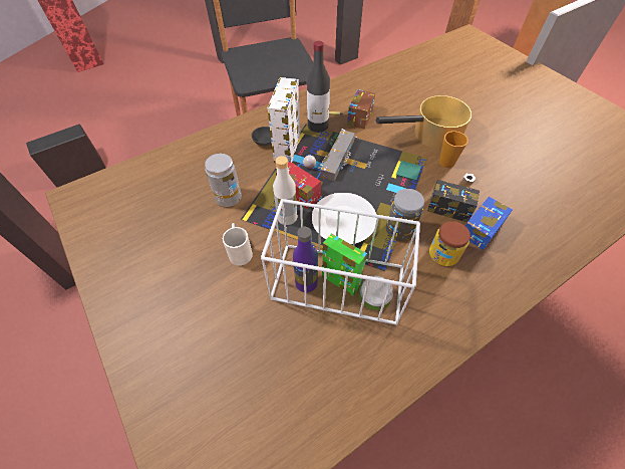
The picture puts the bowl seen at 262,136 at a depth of 4.4 feet.
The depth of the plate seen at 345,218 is 3.7 feet.
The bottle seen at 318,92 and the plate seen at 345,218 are 1.4 feet apart.
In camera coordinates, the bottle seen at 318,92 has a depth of 4.0 feet.
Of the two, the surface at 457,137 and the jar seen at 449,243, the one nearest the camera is the jar seen at 449,243.
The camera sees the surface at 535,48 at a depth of 5.1 feet.
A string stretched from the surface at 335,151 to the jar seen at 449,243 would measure 1.6 feet.
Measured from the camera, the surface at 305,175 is 3.7 feet away.
